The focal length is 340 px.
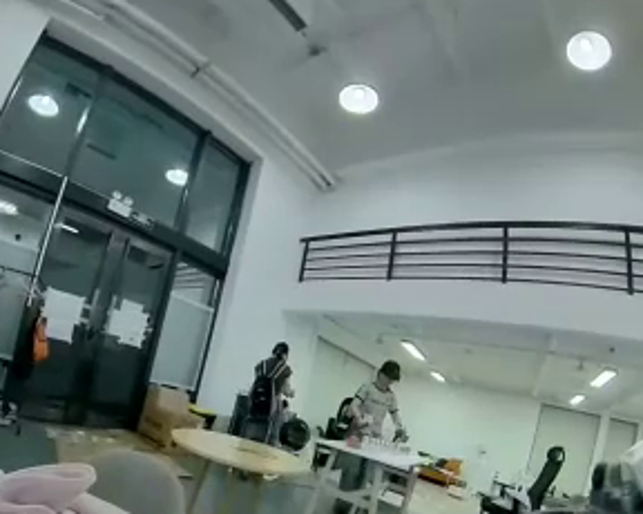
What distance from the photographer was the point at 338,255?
5.471 m

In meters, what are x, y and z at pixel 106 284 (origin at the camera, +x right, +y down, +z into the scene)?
(-2.324, 0.186, 3.258)

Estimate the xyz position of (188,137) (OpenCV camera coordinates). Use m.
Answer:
(-1.732, -1.784, 4.711)

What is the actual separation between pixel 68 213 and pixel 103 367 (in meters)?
1.792

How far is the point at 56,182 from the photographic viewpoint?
2.922 meters

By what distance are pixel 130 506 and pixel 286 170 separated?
224.00 inches

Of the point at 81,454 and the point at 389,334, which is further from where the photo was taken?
the point at 389,334

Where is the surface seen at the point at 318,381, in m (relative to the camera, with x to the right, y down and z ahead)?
(0.025, 1.998, 5.487)

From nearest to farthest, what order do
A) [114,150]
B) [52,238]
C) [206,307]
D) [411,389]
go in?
1. [52,238]
2. [114,150]
3. [206,307]
4. [411,389]

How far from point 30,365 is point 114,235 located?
1.803m

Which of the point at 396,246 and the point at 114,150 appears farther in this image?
the point at 396,246

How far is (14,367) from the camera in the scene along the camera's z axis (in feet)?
6.920

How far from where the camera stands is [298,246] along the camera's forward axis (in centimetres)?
577.8

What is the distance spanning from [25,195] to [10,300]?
113.9 centimetres

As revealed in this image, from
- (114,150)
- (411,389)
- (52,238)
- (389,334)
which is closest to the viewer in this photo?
(52,238)

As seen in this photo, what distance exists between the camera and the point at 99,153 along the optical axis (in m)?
3.486

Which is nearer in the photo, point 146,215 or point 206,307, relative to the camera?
point 146,215

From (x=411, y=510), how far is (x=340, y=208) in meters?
4.453

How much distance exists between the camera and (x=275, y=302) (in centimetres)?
515.4

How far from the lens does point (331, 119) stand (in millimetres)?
5397

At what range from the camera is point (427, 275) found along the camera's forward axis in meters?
4.680

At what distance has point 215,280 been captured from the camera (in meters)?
4.717

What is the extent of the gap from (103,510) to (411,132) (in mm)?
5746
